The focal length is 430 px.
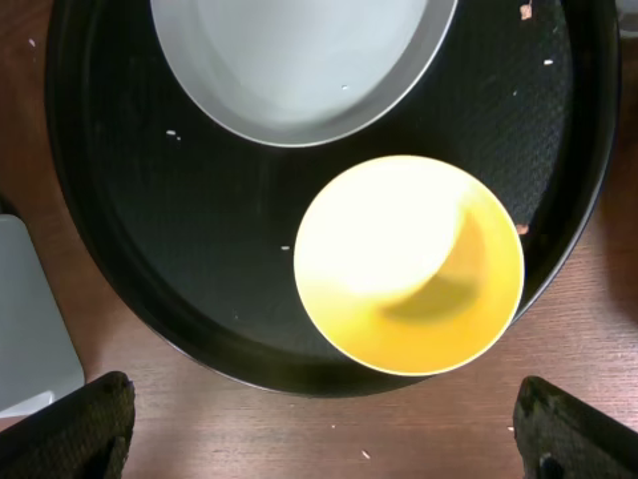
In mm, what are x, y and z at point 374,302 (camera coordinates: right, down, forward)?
(36, 41, 281)

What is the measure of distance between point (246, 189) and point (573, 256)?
0.208 meters

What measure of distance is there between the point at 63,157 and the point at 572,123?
13.55 inches

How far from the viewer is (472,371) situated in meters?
0.280

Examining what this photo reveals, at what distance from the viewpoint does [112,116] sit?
322 millimetres

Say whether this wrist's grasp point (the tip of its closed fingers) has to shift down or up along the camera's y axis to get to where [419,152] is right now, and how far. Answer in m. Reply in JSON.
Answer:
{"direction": "up", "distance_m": 0.086}

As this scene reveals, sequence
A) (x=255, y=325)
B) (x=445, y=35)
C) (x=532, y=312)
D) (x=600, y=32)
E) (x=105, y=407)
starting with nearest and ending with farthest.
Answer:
(x=105, y=407)
(x=600, y=32)
(x=445, y=35)
(x=532, y=312)
(x=255, y=325)

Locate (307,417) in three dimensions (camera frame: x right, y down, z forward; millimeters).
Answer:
(-9, 136, 329)

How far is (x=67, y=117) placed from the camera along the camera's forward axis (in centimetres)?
32.4

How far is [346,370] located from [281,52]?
0.703 feet

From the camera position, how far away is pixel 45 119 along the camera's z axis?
321 mm

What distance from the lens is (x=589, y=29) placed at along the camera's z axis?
20.7 cm

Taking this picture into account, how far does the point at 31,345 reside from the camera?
35.9 centimetres

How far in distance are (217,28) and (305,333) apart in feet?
0.689

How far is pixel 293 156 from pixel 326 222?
5.9 cm

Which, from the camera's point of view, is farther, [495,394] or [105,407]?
[495,394]

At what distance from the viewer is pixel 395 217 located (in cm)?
25.9

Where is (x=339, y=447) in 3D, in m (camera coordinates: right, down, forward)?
(0.016, 0.158, 0.326)

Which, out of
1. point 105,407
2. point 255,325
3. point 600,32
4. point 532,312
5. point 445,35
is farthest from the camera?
point 255,325

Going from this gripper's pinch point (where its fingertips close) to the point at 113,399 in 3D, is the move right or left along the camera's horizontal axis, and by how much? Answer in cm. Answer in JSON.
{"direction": "left", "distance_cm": 4.2}

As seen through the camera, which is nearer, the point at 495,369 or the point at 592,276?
the point at 592,276

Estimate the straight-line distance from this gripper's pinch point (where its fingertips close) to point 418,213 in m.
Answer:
0.179

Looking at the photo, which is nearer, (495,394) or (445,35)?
(445,35)

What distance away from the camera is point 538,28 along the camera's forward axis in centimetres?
22.3

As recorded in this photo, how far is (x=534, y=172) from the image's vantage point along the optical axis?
0.785 ft

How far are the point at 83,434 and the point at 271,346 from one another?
25.0 centimetres

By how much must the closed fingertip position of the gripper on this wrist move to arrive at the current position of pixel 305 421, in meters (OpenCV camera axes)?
(-0.011, 0.105, 0.236)
